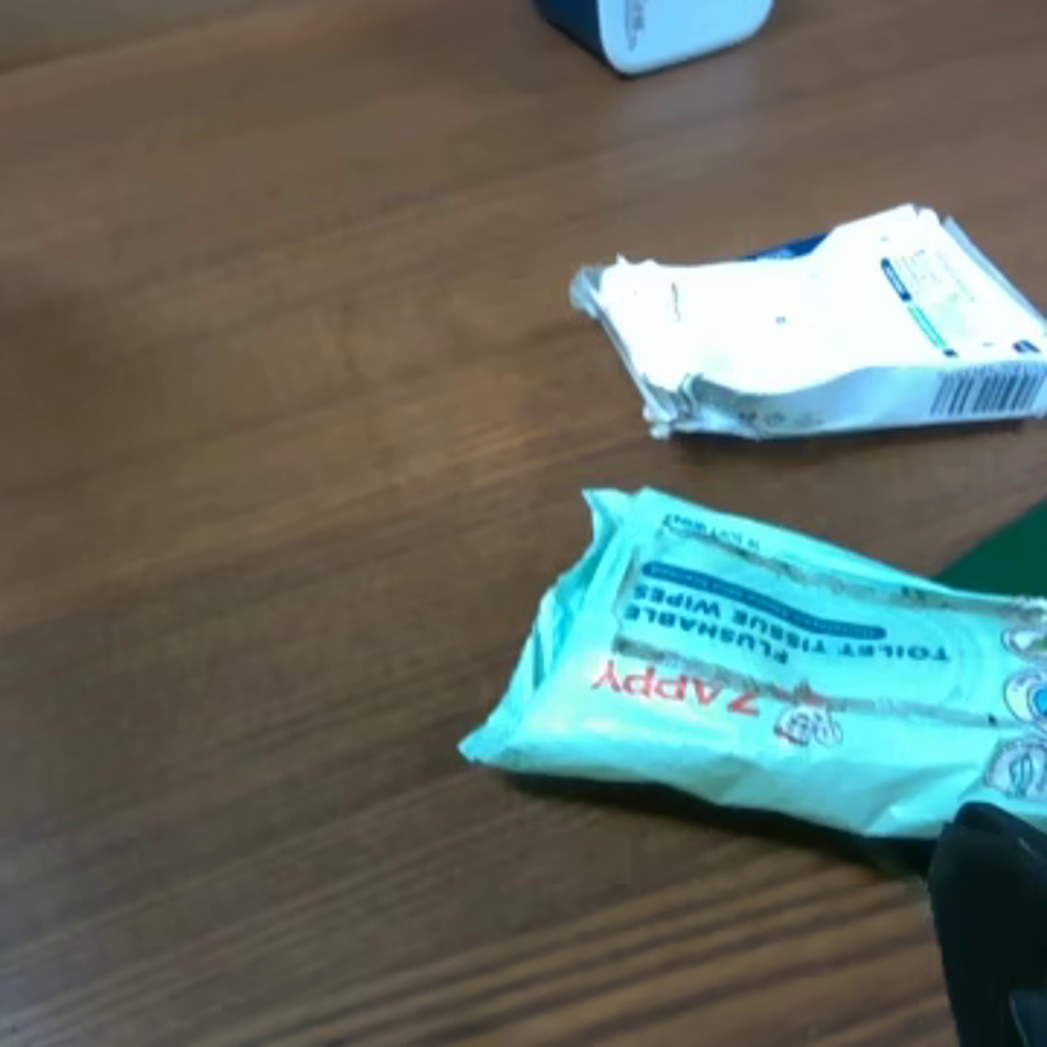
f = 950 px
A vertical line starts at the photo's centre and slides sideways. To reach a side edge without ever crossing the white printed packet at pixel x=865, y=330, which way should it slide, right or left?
left
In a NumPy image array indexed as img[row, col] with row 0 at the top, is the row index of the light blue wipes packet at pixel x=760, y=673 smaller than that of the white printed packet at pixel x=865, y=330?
no
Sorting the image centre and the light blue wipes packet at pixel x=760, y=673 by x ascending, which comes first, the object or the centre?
the centre
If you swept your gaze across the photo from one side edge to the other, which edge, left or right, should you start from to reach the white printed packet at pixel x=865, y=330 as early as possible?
right
